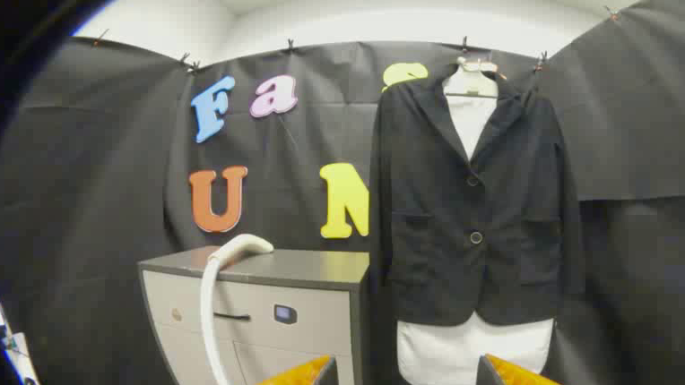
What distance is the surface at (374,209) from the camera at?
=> approximately 0.591 metres
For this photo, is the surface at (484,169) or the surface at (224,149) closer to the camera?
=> the surface at (484,169)
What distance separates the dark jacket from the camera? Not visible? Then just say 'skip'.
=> approximately 0.497 metres
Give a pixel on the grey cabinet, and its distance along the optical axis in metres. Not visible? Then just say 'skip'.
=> (272,315), 0.453 metres
